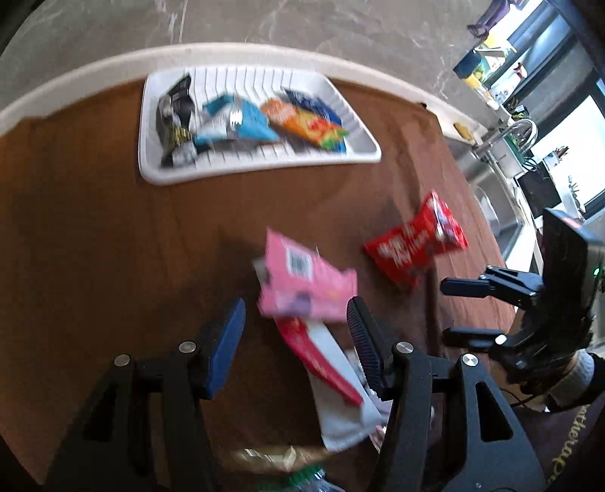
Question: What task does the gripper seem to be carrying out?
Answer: It seems to be picking up snack-like packets and sorting them into a tray.

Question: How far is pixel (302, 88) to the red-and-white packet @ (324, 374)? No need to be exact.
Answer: roughly 40 centimetres

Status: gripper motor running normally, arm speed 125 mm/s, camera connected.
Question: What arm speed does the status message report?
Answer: 125 mm/s

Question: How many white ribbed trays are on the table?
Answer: One

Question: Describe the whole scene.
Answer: A black gripper with blue-tipped fingers reaches over a brown-covered table scattered with colorful packets, including pink and red ones. A white ribbed tray near the far edge already holds several packets. On the right are another black gripper and a sink with a faucet beside bright windows.

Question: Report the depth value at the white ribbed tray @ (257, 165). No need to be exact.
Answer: roughly 22 centimetres

